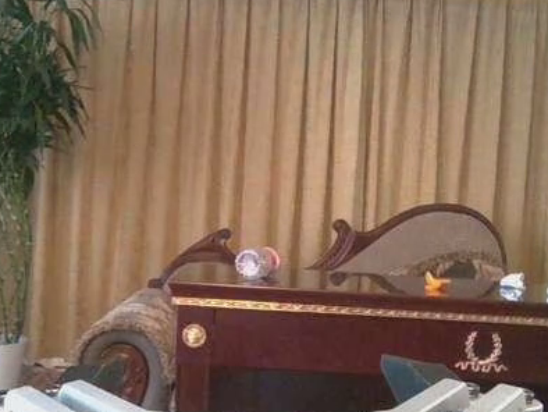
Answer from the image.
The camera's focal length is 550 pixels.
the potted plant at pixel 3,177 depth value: 7.7 ft.
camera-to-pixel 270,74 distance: 10.4 ft.
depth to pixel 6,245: 8.0 ft.
